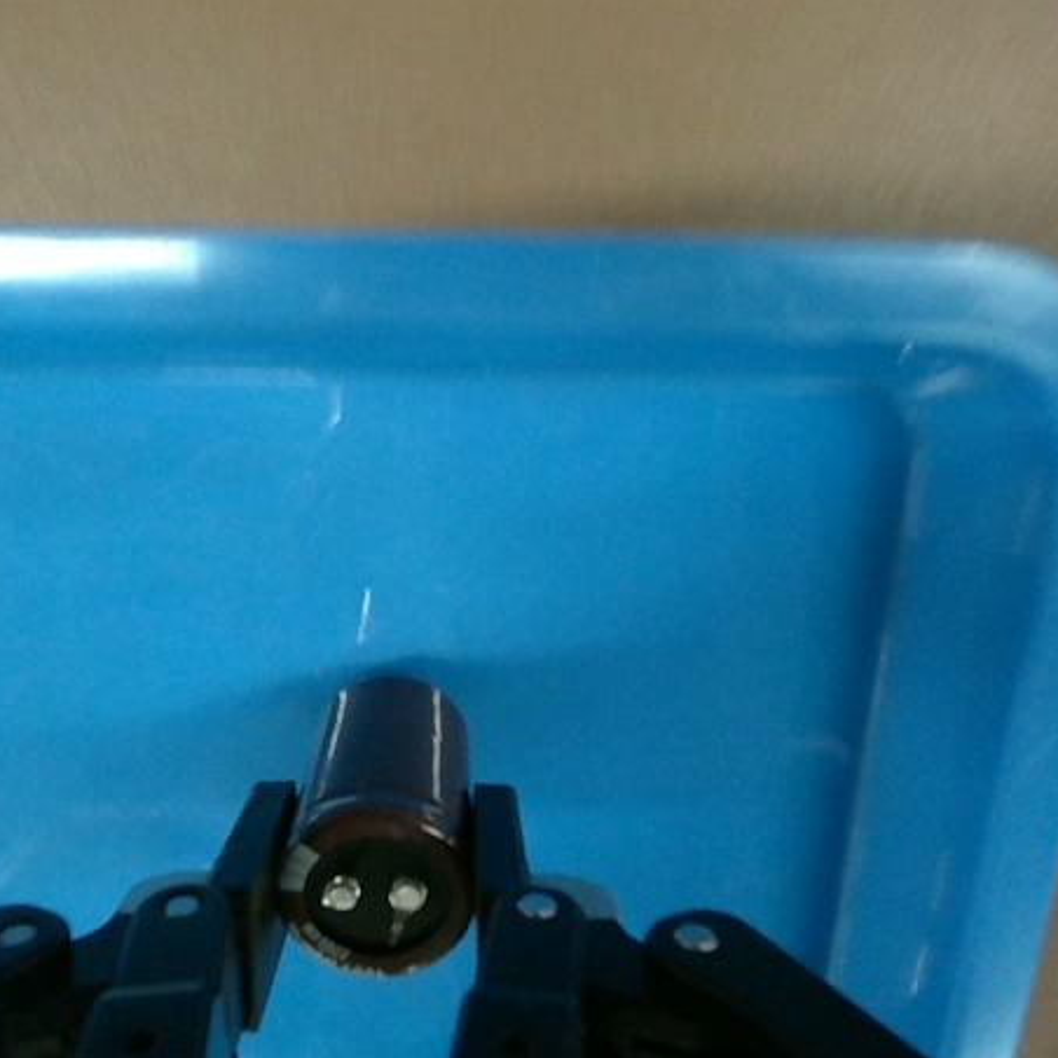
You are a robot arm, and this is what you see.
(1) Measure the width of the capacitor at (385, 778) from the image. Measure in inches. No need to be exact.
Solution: approximately 1 inch
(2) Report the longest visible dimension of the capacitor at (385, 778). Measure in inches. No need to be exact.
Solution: approximately 2 inches
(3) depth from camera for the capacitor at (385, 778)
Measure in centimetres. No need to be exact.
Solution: approximately 14 centimetres
